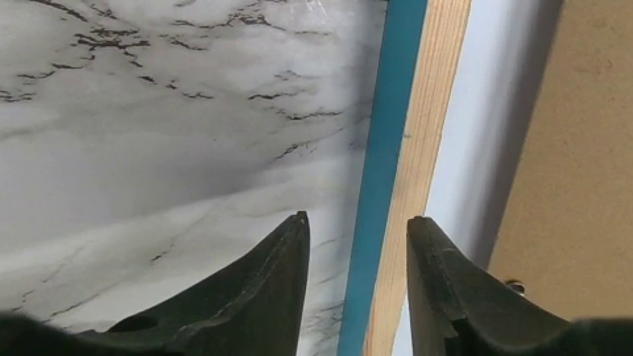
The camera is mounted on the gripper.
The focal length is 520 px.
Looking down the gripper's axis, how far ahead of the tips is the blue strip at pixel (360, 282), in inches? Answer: The blue strip at pixel (360, 282) is 0.4 inches ahead.
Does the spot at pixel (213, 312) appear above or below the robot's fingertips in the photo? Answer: In the photo, the spot at pixel (213, 312) is below the robot's fingertips.
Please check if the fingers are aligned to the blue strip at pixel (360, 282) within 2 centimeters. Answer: No
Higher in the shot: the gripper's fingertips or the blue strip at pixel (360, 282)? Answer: The gripper's fingertips are higher in the shot.
